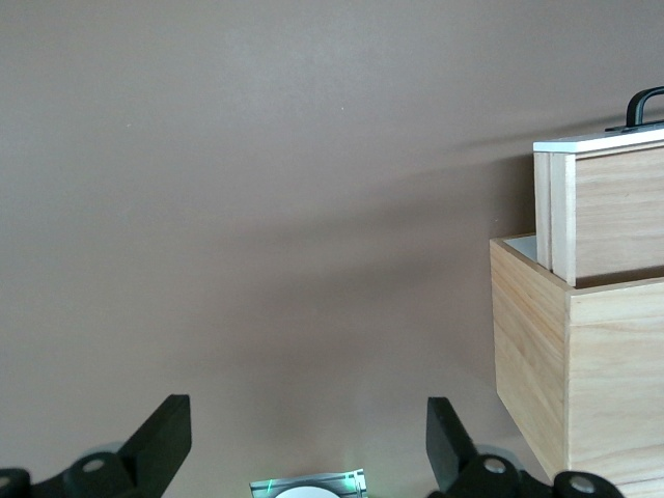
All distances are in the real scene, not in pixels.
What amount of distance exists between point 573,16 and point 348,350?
51.8 centimetres

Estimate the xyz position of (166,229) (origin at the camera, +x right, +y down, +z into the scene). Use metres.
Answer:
(-0.230, -0.032, 0.546)

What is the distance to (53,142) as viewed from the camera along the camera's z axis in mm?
510

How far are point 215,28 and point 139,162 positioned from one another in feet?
0.63

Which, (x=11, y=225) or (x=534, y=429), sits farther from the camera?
(x=11, y=225)

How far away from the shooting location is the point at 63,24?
1.539ft

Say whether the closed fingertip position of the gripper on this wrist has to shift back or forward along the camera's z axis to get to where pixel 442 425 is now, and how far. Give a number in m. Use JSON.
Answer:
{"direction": "back", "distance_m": 0.039}

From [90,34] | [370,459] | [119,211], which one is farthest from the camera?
[370,459]

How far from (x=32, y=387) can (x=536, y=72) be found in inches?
33.39

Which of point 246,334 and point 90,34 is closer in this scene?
point 90,34

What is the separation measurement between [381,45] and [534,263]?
314 mm

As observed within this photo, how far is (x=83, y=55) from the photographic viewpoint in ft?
1.57

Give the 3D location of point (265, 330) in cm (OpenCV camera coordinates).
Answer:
(-10.3, 11.4, 59.4)

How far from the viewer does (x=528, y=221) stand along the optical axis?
0.55m

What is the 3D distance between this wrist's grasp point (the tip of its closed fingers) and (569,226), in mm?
332

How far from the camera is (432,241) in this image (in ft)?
1.82

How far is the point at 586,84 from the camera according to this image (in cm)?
49.5

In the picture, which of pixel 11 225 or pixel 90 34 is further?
pixel 11 225

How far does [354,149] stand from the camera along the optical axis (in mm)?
517

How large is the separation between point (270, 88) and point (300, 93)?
0.122 feet

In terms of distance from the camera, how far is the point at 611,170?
39.3 cm

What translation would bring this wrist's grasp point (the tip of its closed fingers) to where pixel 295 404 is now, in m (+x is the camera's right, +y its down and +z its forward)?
(-0.053, 0.176, 0.470)

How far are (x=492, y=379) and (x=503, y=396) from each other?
3.3 cm

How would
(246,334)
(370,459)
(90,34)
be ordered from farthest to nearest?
(370,459), (246,334), (90,34)

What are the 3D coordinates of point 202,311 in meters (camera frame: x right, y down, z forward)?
(-0.192, 0.085, 0.584)

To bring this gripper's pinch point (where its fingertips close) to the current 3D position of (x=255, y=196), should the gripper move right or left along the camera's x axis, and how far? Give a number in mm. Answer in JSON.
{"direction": "left", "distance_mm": 95}

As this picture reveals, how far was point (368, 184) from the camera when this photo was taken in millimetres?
531
